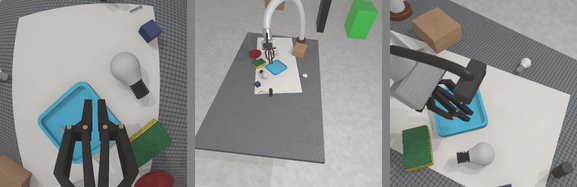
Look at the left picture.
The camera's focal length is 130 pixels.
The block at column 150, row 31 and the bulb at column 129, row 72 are 3.6 in apart.
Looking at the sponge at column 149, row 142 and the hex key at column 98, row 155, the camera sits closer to the sponge.
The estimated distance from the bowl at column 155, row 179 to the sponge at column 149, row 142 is 5.0 in.
